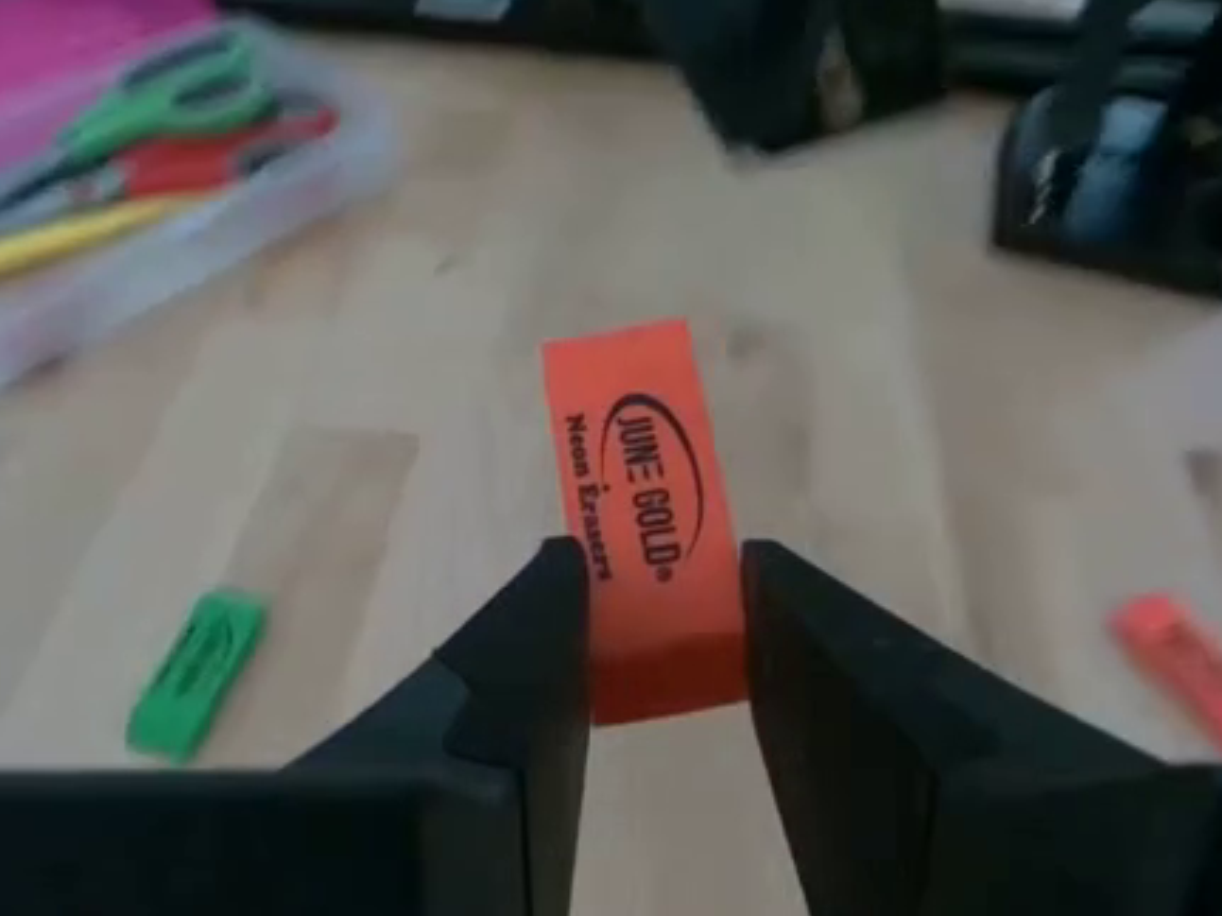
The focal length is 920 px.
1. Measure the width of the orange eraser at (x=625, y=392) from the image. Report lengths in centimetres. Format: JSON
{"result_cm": 1.9}
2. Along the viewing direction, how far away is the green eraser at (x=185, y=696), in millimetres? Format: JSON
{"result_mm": 258}
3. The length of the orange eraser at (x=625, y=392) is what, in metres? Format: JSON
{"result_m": 0.048}
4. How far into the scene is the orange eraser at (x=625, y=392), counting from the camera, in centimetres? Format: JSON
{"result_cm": 11.8}
